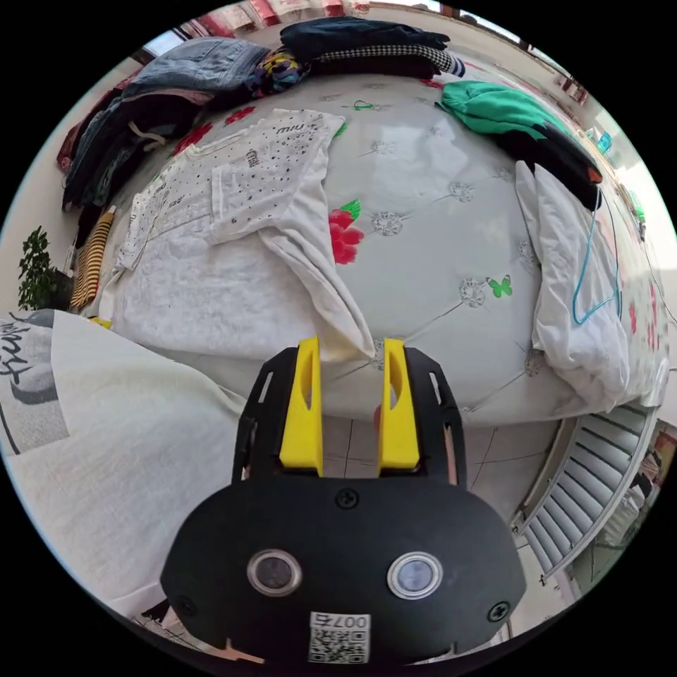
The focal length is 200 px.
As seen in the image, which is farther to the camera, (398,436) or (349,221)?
(349,221)

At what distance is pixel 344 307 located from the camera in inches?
6.60

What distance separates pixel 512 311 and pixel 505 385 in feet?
0.266

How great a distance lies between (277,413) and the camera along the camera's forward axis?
7.4 cm

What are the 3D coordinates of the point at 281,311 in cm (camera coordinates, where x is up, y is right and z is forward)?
(3.3, -5.5, 19.0)

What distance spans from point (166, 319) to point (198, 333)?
73 mm

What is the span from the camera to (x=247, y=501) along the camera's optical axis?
4.2cm

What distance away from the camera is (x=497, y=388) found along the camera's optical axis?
168 mm

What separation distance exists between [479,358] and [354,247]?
0.172 metres

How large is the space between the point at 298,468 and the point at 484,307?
216mm

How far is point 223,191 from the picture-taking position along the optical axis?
209mm

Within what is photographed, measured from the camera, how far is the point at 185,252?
21.6 centimetres

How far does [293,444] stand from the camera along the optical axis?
64 mm

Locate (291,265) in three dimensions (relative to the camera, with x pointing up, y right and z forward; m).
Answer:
(0.079, -0.045, 0.185)

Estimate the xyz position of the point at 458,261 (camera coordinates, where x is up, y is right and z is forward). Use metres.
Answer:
(0.086, 0.126, 0.174)

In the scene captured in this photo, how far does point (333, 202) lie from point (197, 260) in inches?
7.40

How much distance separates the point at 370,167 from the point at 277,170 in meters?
0.122

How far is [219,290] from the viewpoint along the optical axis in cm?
20.2

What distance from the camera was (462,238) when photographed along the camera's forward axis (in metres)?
0.172

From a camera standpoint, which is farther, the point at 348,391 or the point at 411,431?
the point at 348,391

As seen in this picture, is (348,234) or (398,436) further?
(348,234)
